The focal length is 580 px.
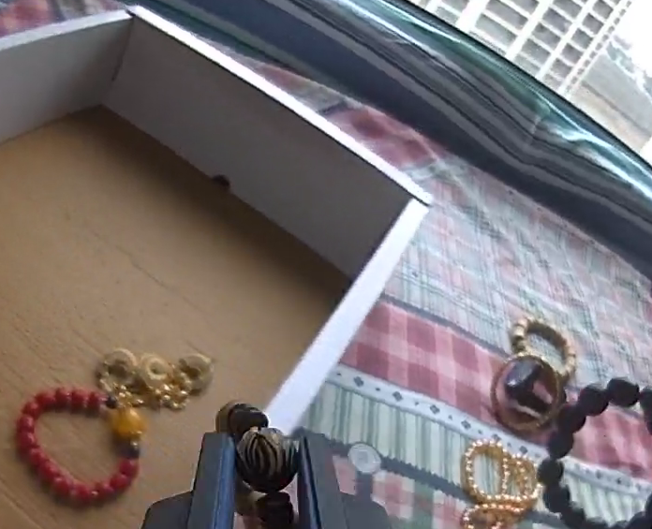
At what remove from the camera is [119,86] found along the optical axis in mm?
483

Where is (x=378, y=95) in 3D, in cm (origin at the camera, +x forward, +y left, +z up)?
(73.3, -7.2, 22.0)

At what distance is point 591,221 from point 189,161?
61.3 cm

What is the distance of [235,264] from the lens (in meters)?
0.432

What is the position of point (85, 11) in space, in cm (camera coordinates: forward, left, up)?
(56.5, 26.0, 28.9)

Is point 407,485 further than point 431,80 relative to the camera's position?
No

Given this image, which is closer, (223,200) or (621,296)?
(223,200)

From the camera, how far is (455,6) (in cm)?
81.1

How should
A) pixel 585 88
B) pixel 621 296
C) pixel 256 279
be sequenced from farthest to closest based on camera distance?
pixel 585 88 > pixel 621 296 > pixel 256 279

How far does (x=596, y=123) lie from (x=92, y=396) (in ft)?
2.841

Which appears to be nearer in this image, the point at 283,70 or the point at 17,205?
the point at 17,205

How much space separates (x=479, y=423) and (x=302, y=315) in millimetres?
168

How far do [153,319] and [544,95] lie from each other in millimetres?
658

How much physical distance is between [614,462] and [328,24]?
1.958 ft

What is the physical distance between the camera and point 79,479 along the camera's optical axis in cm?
26.2

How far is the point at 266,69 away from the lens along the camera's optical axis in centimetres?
67.9

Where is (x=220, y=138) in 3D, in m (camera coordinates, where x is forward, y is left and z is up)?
(0.472, 0.087, 0.107)

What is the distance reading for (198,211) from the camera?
453 mm

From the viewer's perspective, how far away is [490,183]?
2.449ft

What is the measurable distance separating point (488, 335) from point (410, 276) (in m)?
0.094

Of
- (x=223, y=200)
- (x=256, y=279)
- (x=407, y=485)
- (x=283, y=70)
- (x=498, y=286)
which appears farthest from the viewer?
(x=283, y=70)

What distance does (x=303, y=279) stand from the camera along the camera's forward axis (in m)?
0.456

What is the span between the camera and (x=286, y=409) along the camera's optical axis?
241 mm
